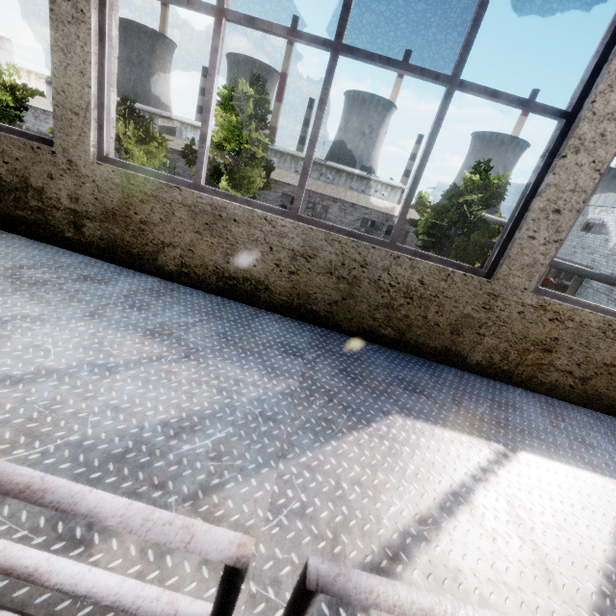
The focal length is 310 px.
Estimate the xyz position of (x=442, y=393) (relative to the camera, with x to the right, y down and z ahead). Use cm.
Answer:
(112, 71, 258)

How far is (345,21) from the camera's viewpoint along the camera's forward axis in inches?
89.0

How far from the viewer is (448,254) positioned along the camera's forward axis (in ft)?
63.0

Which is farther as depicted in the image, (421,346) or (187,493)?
(421,346)

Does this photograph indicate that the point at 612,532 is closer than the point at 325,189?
Yes

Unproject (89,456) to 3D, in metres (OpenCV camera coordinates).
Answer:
(-0.93, 0.63, 1.31)

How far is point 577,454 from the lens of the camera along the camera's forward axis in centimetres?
230

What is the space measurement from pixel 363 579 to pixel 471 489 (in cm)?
150

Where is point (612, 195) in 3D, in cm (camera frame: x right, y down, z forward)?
(2899, -1067, 2931)

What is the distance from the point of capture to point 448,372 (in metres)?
2.95

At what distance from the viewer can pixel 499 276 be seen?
107 inches

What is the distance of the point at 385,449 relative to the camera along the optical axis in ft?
5.95

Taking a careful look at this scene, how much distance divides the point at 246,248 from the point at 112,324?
4.16ft

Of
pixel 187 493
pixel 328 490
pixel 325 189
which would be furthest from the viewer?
pixel 325 189

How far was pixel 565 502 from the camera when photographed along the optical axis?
71.8 inches

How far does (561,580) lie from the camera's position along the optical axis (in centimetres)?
138

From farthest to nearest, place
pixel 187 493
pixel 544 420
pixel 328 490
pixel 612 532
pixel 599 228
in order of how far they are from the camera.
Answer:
pixel 599 228, pixel 544 420, pixel 612 532, pixel 328 490, pixel 187 493

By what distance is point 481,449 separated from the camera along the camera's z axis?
81.2 inches

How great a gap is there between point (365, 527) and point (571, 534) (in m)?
1.19

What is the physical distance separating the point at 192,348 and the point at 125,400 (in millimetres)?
615

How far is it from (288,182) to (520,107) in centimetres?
2211

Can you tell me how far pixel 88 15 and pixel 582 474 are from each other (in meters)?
4.93

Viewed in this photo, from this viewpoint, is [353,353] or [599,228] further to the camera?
[599,228]
